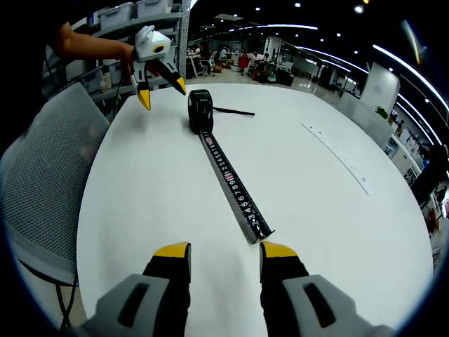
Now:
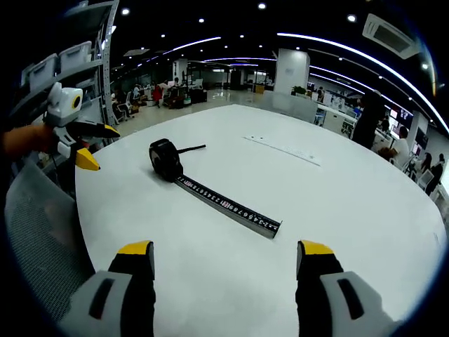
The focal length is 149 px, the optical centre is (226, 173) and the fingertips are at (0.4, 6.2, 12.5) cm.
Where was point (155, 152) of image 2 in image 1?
[190, 99]
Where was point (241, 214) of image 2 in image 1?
[237, 196]
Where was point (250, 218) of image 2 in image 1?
[242, 205]
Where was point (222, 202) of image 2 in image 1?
[227, 173]
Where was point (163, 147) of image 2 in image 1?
[198, 96]
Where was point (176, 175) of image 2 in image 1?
[203, 129]
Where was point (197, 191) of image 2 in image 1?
[212, 151]
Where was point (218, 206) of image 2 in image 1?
[220, 175]
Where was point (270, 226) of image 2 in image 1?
[258, 229]
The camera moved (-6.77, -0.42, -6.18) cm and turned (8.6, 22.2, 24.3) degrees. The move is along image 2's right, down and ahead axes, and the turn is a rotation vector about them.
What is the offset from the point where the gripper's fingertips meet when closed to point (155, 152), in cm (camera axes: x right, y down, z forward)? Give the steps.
Same point in image 1: (190, 99)
Lens distortion: large, but it has little effect on this depth
With the camera's turn undone = (190, 99) rotated by (-8.6, -22.2, -24.3) degrees = (95, 149)
Disparity in x = 95 - 155 = -60 px
Pixels from centre = 95 - 226 = -131 px
Depth = (focal length * move right - pixels from centre * move ahead) / disparity = (149 * (-6.77) - (-131) * (-6.18)) / (-60) = (-1008.73 - 809.58) / (-60) = -1818.31 / (-60) = 30.3 cm
Right of the camera: about -15.9 cm
Down from the camera: about -4.6 cm
From the fingertips = (right, down, depth) - fingertips = (-15.9, -4.6, 30.3) - (0.4, 6.2, 12.5) = (-16.3, -10.8, 17.8) cm
Would the fingertips close on that exact spot? no
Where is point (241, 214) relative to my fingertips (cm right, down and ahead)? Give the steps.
Same point in image 1: (237, 196)
Lens distortion: small
With the camera's turn undone = (237, 196) rotated by (-8.6, -22.2, -24.3) degrees = (193, 226)
Disparity in x = 193 - 241 = -48 px
Pixels from centre = 193 - 226 = -33 px
Depth = (focal length * move right - pixels from centre * move ahead) / disparity = (149 * (-6.77) - (-33) * (-6.18)) / (-48) = (-1008.73 - 203.94) / (-48) = -1212.67 / (-48) = 25.3 cm
Right of the camera: about 2.6 cm
Down from the camera: about 7.2 cm
From the fingertips = (right, down, depth) - fingertips = (2.6, 7.2, 25.3) - (0.4, 6.2, 12.5) = (2.2, 1.0, 12.8) cm
Would the fingertips close on that exact spot? no
